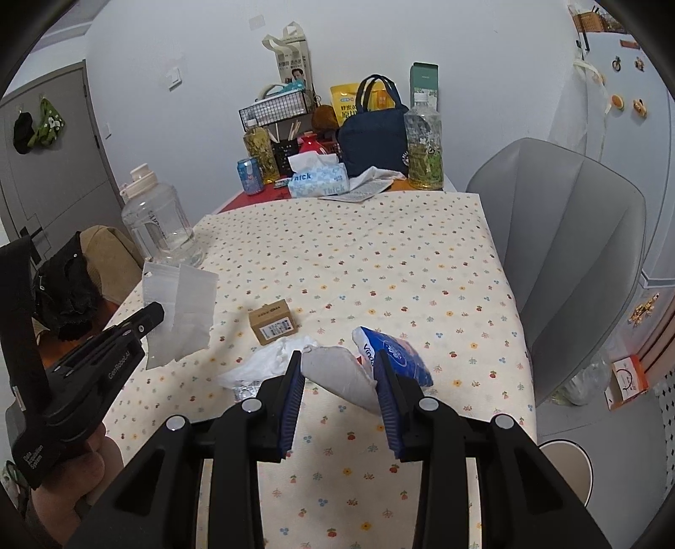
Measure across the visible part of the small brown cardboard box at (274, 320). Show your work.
Actual span: about 4.6 cm
Endpoints: (253, 331), (291, 313)
Apparent span = sqrt((291 - 253)^2 + (331 - 313)^2) = 42 px
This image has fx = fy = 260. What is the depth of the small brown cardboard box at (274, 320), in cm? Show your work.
Distance = focal length * actual span / apparent span = 260 * 4.6 / 42 = 28.5 cm
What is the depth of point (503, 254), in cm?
54.6
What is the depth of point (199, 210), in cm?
120.2
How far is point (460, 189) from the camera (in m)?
0.918
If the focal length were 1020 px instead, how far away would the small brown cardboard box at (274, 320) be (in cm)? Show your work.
Distance = focal length * actual span / apparent span = 1020 * 4.6 / 42 = 111.7 cm
